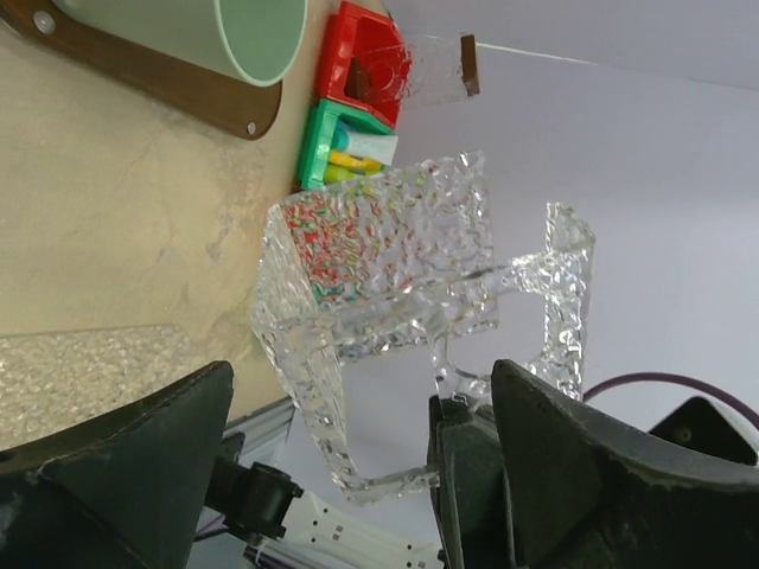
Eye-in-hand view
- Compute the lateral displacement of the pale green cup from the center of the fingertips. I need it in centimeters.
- Relative to the jaws, the side-to-side position of the pale green cup is 7.2 cm to the left.
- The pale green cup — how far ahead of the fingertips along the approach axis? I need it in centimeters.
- The fingertips would draw even with the pale green cup after a forward move of 20.8 cm.
